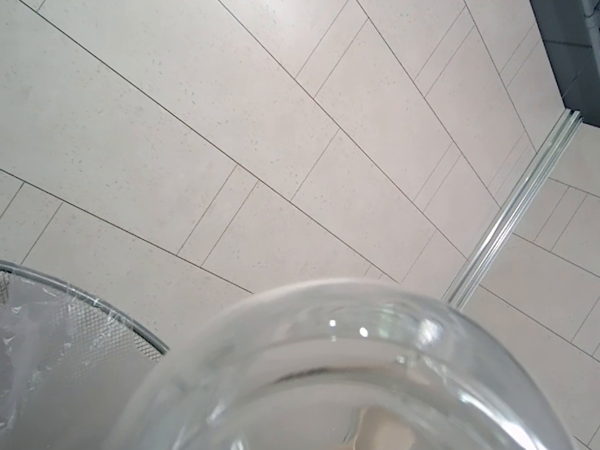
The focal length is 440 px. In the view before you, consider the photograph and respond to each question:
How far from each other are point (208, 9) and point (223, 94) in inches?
3.34

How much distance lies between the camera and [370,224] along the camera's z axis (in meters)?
0.717

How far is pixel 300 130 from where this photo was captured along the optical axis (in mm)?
585

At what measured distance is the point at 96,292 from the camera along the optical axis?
0.535m

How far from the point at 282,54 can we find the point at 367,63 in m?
0.130

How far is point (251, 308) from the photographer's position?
9.4 cm

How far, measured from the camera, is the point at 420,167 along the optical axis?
0.726m

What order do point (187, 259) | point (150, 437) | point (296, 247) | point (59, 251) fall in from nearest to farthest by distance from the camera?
point (150, 437)
point (59, 251)
point (187, 259)
point (296, 247)

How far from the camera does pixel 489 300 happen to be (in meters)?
0.869

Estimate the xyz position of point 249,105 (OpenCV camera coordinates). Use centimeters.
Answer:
(-5.9, -13.5, 53.7)

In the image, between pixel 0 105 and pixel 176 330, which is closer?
pixel 0 105

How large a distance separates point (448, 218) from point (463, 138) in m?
0.148

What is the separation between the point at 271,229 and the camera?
0.624 m

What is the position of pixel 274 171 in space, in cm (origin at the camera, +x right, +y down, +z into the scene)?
(-3.2, -6.6, 58.9)

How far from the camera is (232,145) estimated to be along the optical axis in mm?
547

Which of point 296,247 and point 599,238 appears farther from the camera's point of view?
point 599,238

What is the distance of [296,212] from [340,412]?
0.557 metres

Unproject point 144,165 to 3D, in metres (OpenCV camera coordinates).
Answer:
(-0.169, -0.062, 0.507)

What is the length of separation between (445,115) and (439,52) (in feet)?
0.326

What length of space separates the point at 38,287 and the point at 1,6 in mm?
233

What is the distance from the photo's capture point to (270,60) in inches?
20.77

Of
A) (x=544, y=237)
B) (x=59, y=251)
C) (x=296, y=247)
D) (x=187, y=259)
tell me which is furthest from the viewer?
(x=544, y=237)
